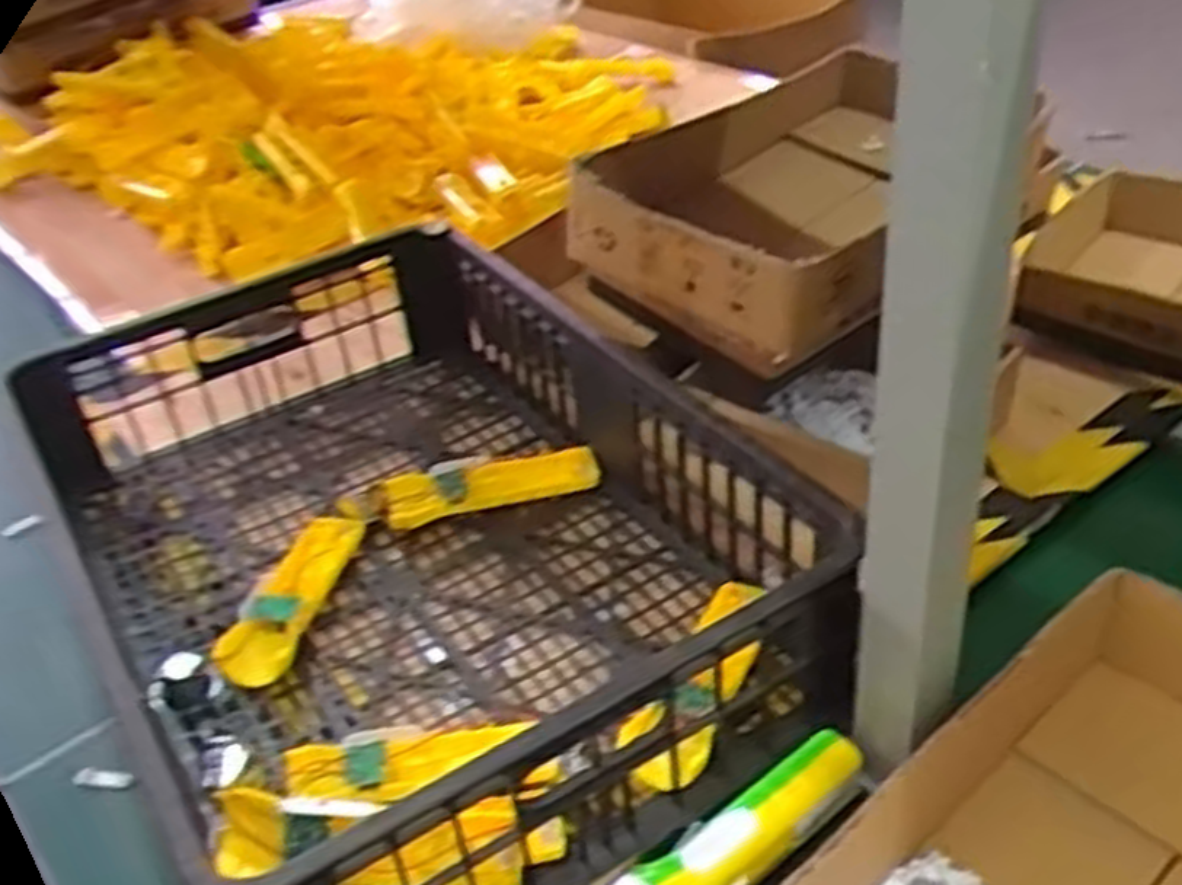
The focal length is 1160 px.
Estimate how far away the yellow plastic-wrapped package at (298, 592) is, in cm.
83.5
